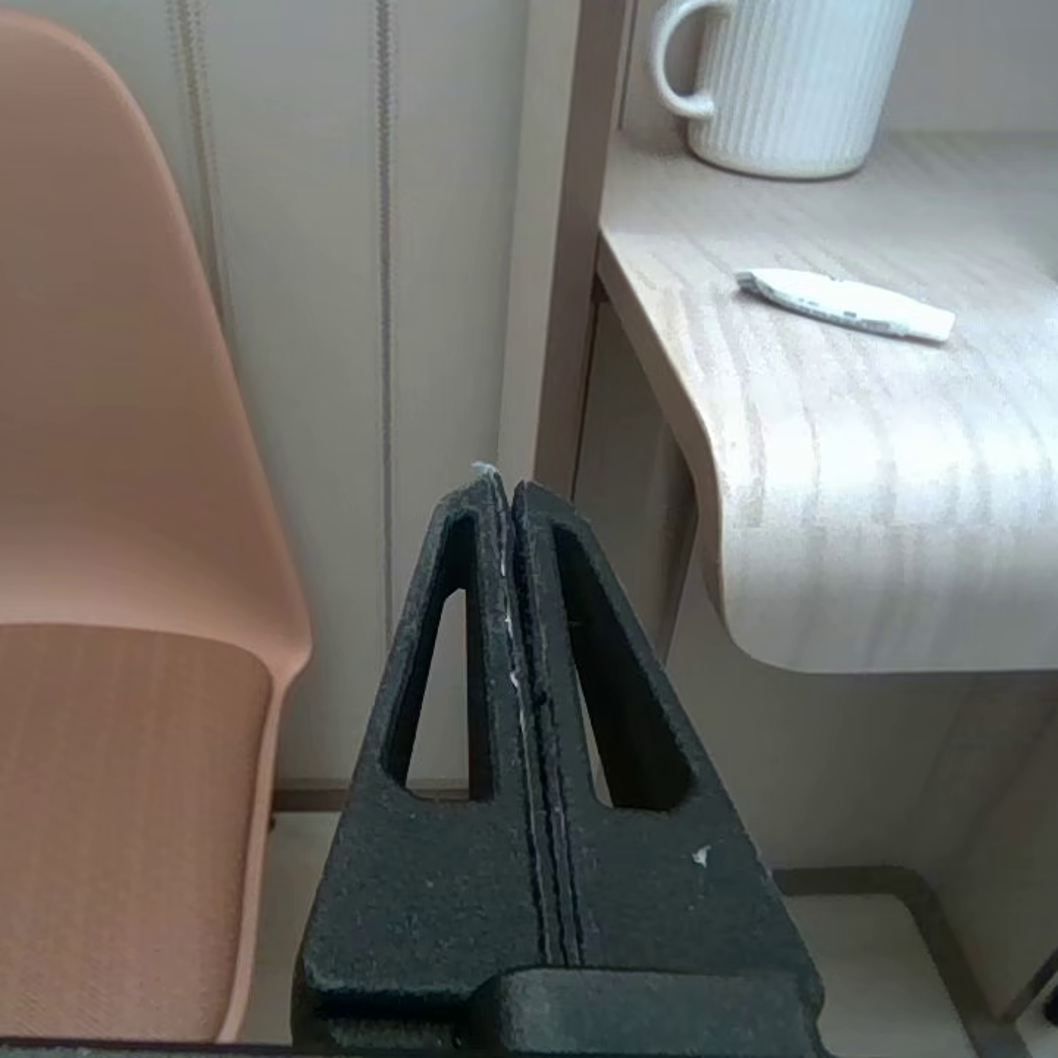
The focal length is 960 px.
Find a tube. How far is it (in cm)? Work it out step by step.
Position in the image: (845, 304)
Edges: (736, 276), (951, 330)
Span in the image = sqrt((951 - 736)^2 + (330 - 276)^2) = 222 px
Real span ≈ 7.4 cm
Depth = focal length * real span / span in the image = 960 * 7.4 / 222 = 32.0 cm
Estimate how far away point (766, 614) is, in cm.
28.5
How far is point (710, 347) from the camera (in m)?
0.32
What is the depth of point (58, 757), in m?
0.53
